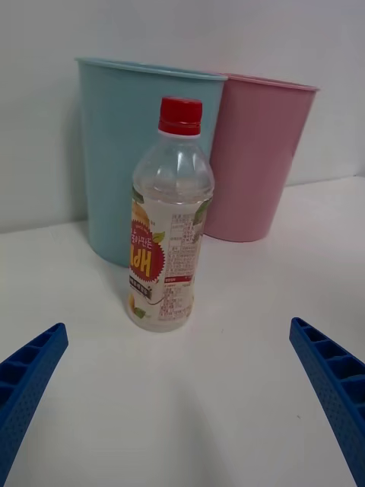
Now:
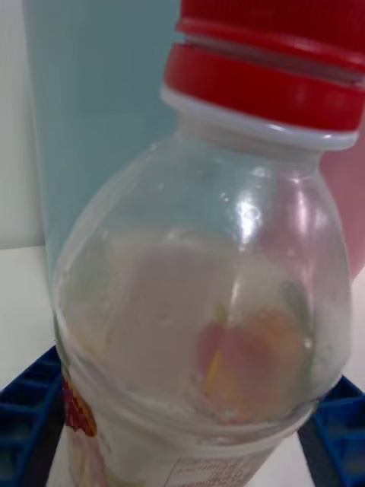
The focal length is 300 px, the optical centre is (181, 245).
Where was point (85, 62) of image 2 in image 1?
[118, 116]
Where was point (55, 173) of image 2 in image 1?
[101, 165]
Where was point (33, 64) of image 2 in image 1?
[90, 117]
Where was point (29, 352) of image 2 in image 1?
[89, 268]
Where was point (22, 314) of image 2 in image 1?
[78, 254]
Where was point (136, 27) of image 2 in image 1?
[138, 103]
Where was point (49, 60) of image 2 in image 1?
[101, 116]
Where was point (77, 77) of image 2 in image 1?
[115, 122]
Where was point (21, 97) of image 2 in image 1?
[62, 130]
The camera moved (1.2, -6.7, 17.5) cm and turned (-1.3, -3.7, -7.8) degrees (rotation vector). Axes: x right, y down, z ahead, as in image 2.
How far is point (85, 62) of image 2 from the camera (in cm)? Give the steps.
Same point in image 1: (118, 116)
Lens distortion: small
Corrected for the turn = (118, 116) rotated by (1.3, 3.7, 7.8) degrees = (156, 103)
Parallax in x = 156 - 85 = 71 px
Pixels from centre = 156 - 181 = -25 px
Depth = (focal length * move right - pixels from centre * move ahead) / parallax = (300 * 1.2 - (-25) * 17.5) / 71 = (360 - (-437.5)) / 71 = 797.5 / 71 = 11.2 cm
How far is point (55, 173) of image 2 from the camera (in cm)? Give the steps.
Same point in image 1: (101, 165)
Lens distortion: small
Corrected for the turn = (101, 165) rotated by (1.3, 3.7, 7.8) degrees = (133, 150)
Parallax in x = 133 - 55 = 78 px
Pixels from centre = 133 - 181 = -48 px
Depth = (focal length * move right - pixels from centre * move ahead) / parallax = (300 * 1.2 - (-48) * 17.5) / 78 = (360 - (-840)) / 78 = 1200 / 78 = 15.4 cm
